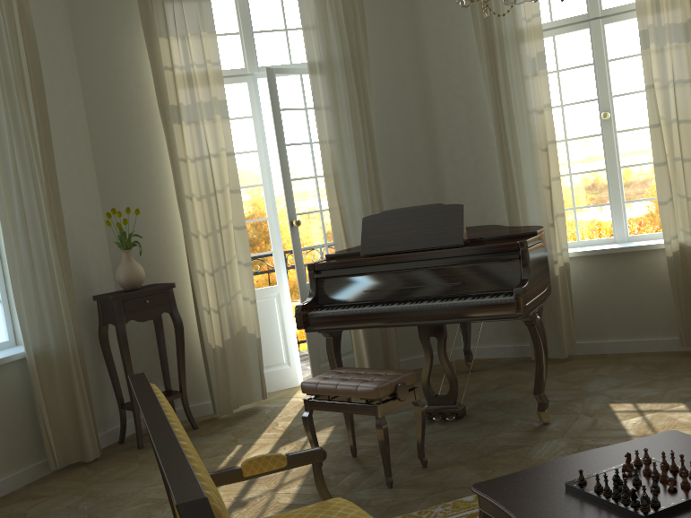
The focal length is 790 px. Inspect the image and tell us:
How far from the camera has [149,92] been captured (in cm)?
617

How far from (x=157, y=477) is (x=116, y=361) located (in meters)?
1.37

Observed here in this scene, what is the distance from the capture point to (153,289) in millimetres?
5771

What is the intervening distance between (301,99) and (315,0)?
80cm

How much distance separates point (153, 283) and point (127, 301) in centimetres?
58

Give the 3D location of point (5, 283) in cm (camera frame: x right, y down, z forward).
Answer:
(-239, 17, 560)

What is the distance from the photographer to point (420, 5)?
680 centimetres

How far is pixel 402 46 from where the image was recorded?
22.4 feet

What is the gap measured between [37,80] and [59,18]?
74 centimetres

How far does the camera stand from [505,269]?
477cm

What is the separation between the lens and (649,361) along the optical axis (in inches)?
237

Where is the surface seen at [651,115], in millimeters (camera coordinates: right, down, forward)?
(2279, -1073, 5941)

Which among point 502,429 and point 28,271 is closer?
point 502,429

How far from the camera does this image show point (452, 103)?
6.79 metres

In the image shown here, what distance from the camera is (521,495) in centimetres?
264

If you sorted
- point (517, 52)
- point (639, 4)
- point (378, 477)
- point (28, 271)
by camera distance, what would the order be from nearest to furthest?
point (378, 477)
point (28, 271)
point (639, 4)
point (517, 52)

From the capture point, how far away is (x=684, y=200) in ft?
19.5

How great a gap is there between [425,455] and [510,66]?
10.9ft

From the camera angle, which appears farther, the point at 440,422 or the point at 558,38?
the point at 558,38

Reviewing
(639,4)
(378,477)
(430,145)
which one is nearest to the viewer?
(378,477)

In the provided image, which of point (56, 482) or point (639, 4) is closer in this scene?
point (56, 482)

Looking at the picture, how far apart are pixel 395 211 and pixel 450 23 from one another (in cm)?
230

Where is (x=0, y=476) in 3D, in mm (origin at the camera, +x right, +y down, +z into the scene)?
(-2201, 1386, 5054)
